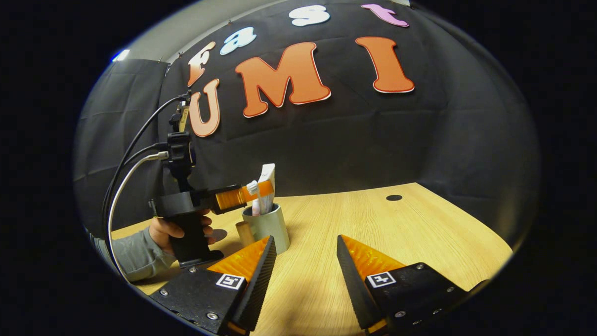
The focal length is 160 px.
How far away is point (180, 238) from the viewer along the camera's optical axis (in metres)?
0.145

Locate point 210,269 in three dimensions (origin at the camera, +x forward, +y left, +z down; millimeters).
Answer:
(75, 62, 79)

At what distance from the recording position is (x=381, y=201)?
40.0 cm

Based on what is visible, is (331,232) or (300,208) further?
(300,208)

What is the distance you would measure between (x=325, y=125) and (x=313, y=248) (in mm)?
425

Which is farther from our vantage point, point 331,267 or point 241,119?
point 241,119

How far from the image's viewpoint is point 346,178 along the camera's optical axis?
0.558 metres

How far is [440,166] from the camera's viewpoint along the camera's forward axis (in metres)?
0.418

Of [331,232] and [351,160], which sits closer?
[331,232]

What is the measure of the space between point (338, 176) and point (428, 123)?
40.8 cm

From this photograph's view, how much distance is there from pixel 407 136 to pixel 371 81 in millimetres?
242

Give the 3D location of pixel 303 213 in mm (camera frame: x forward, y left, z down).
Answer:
(439, -14, 147)

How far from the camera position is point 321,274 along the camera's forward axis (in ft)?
0.576

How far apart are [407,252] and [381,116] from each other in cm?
45.3

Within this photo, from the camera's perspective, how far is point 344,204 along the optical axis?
0.447 metres

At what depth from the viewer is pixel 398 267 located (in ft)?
0.229

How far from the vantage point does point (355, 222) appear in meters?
0.321

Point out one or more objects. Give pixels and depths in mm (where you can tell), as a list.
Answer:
- worktop (381, 226): 276 mm
- toothbrush (252, 186)
- cup (267, 229): 240 mm
